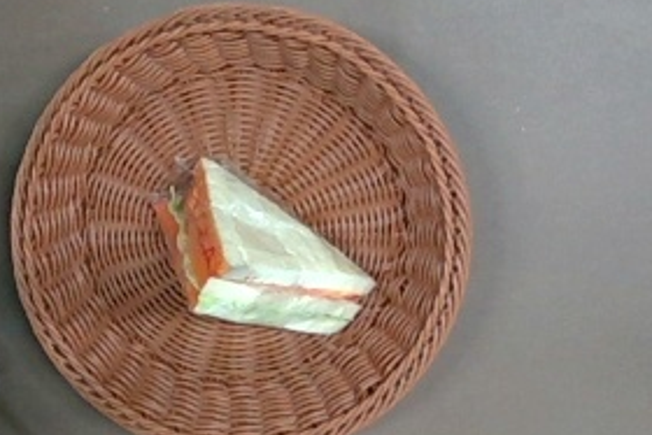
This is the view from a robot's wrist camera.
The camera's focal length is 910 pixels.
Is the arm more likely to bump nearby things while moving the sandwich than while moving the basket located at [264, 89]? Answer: No.
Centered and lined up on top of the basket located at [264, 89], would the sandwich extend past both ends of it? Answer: No.
